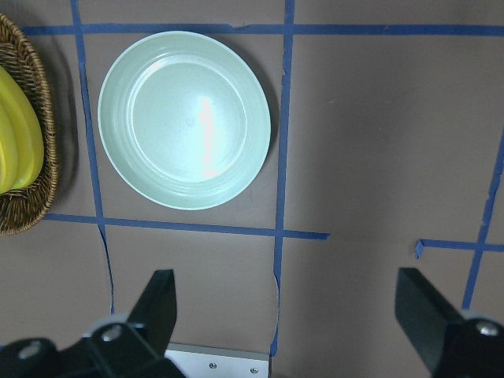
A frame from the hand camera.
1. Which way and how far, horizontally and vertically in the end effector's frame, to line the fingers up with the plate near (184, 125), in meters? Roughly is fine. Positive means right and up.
[-0.10, 0.05]
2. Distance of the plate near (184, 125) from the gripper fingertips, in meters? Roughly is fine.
0.30
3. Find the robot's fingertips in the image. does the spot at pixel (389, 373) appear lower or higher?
lower
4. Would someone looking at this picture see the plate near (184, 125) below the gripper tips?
no
